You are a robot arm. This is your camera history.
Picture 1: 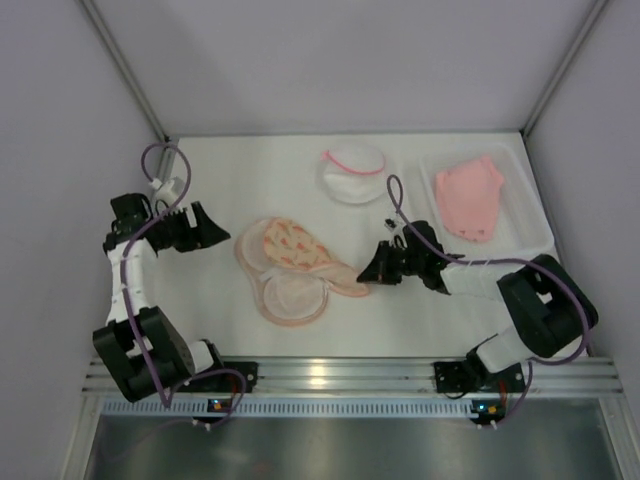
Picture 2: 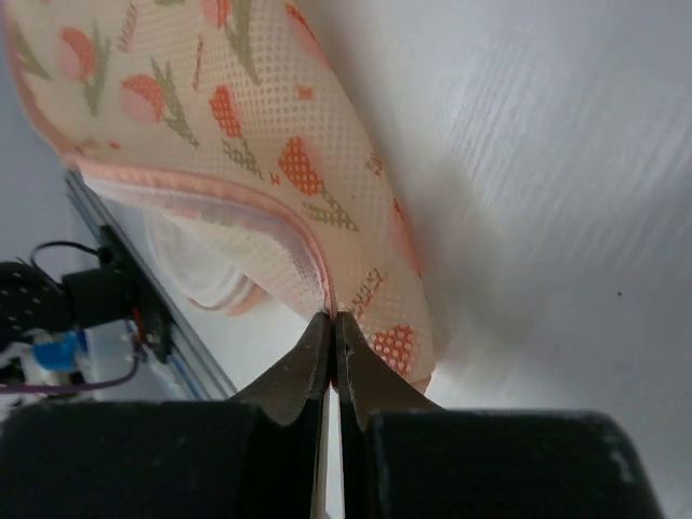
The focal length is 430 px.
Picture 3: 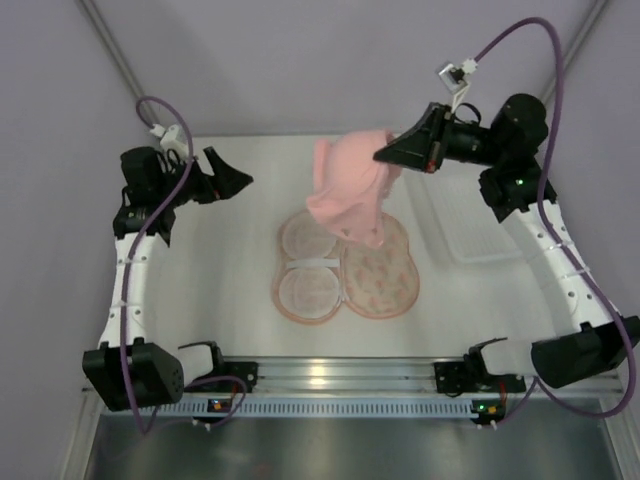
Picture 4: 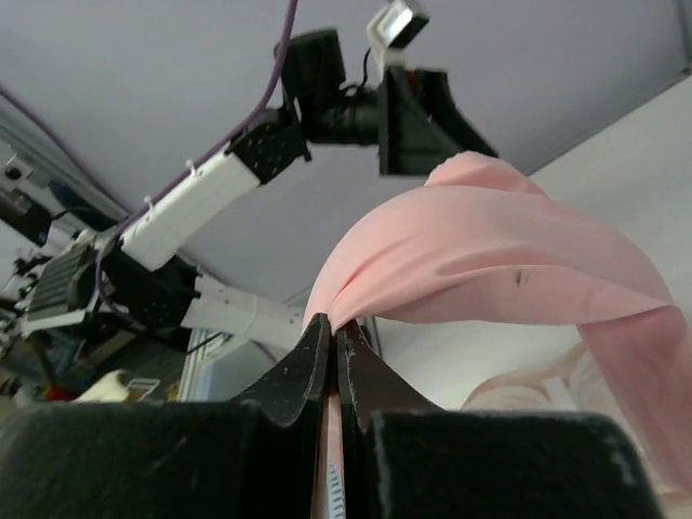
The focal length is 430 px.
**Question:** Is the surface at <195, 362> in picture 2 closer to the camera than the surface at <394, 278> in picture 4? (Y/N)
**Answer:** N.

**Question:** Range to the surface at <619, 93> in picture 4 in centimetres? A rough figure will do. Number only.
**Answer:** 78

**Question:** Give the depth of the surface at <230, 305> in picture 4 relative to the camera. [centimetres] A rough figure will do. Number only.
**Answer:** 58

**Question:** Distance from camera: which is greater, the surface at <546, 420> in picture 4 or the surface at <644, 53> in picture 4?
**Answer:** surface at <644, 53> in picture 4

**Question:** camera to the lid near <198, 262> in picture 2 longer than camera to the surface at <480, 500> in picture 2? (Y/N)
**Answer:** Y.

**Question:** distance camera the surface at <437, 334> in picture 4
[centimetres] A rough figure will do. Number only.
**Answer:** 70

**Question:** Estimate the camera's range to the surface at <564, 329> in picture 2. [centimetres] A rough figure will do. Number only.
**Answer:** 13

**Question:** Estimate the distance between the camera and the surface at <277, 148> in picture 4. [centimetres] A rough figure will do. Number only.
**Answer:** 46

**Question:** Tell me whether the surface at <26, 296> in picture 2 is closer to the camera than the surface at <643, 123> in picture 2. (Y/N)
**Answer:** N.

